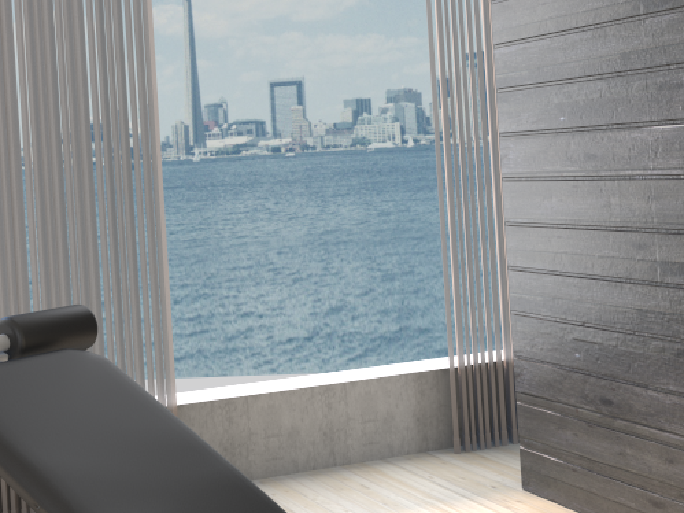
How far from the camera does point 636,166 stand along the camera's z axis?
2967 millimetres

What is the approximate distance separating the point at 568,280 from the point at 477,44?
105 cm

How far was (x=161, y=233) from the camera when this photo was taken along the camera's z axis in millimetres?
3548

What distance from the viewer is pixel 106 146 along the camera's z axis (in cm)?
346

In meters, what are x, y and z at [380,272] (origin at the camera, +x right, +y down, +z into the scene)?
(1.01, 0.41, 32.92)

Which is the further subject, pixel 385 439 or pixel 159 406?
pixel 385 439

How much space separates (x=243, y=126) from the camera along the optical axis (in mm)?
32891

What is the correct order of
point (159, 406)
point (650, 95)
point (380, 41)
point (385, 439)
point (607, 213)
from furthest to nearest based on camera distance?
point (380, 41) > point (385, 439) > point (607, 213) > point (650, 95) > point (159, 406)

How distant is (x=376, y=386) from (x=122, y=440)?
85.3 inches

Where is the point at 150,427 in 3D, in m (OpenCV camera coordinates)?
(-0.30, 0.27, 1.91)

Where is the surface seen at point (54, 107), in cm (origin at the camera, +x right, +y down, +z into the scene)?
(-82, -42, 340)

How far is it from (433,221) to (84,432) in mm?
31001

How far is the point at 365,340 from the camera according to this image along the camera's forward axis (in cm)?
3314

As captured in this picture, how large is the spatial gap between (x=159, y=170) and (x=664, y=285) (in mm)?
1469

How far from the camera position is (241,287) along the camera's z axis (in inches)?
1310

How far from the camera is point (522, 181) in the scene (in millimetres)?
3406

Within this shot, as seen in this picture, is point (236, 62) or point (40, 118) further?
point (236, 62)

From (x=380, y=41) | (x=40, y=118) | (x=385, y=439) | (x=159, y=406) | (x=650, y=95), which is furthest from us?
(x=380, y=41)

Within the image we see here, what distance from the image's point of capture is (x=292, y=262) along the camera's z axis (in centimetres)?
3310

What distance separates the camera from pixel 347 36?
3243cm

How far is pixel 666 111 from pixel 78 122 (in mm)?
1635

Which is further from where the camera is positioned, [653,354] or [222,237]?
[222,237]

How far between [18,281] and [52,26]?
74 centimetres
